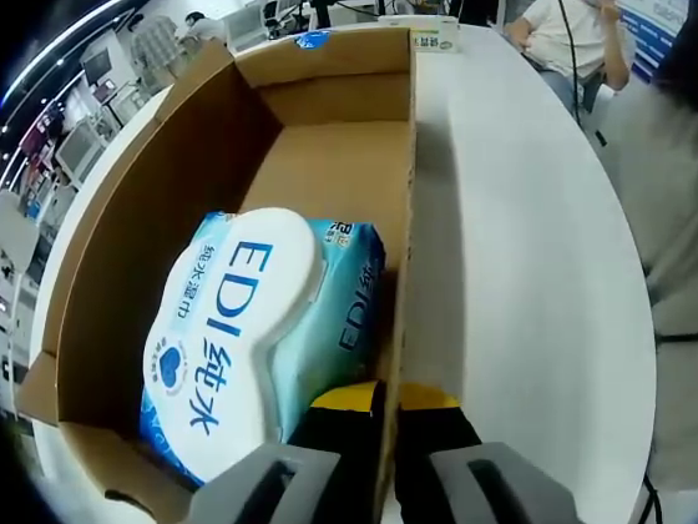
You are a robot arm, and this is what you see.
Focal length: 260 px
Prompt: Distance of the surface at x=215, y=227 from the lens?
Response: About 4.3 in from the camera.

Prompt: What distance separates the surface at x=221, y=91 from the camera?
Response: It's 6.4 in away.

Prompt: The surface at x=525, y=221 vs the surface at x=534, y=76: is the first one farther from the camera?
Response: no

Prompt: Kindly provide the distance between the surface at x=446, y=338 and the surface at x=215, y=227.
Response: 4.9 in

